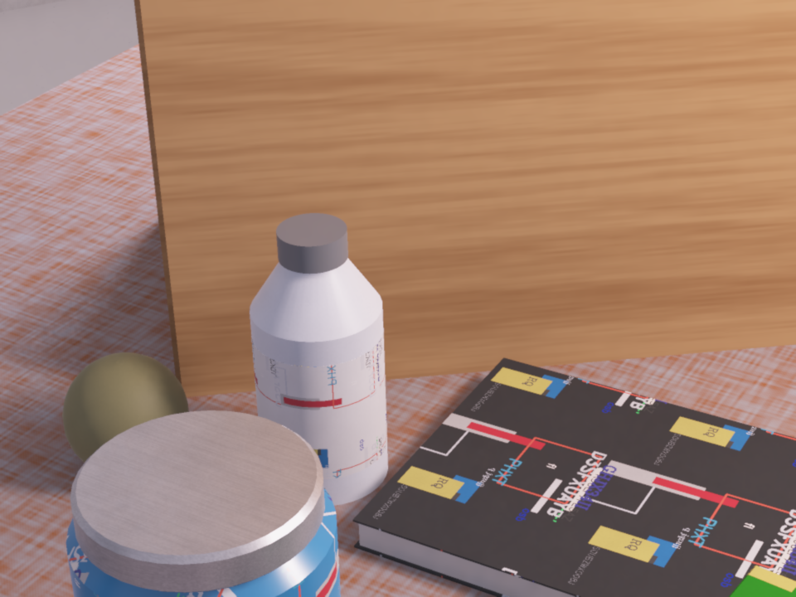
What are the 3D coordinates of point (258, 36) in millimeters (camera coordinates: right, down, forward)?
(-61, -115, 728)

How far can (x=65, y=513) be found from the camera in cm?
73.9

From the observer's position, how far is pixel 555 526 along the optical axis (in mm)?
699

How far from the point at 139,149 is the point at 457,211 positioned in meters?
0.347

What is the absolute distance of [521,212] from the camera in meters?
0.788

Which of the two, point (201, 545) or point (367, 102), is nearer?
point (201, 545)

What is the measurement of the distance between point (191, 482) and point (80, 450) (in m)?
0.209

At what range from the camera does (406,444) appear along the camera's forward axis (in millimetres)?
778

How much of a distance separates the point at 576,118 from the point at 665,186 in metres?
0.059

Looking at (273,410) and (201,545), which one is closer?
(201,545)

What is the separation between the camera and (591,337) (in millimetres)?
828

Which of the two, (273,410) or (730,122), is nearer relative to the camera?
(273,410)

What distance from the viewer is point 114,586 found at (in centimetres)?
52.4

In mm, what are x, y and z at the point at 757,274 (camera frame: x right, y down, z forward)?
(178, -12, 821)

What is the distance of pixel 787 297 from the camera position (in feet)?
2.724

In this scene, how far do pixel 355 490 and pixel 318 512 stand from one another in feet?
0.663

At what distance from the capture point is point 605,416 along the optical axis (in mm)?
768
